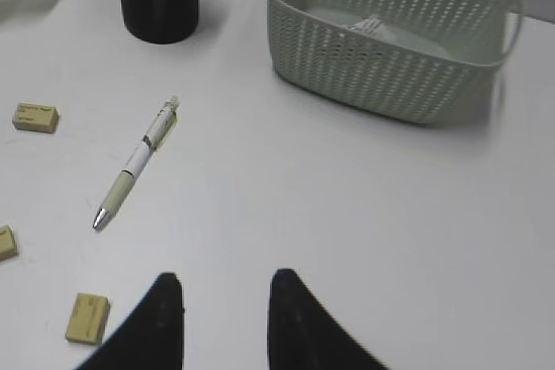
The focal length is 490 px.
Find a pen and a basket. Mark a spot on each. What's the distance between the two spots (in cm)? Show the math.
Pen: pixel (134, 164), depth: about 39.4 cm
Basket: pixel (382, 55), depth: about 38.4 cm
Difference across the image: about 21.0 cm
Depth difference = 39.4 - 38.4 = 1.0 cm
Straight-line distance = sqrt(difference across the image^2 + depth difference^2) = sqrt(21.0^2 + 1.0^2) = 21.0 cm
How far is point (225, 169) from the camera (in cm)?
40.6
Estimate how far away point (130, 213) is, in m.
0.379
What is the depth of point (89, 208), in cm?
37.9
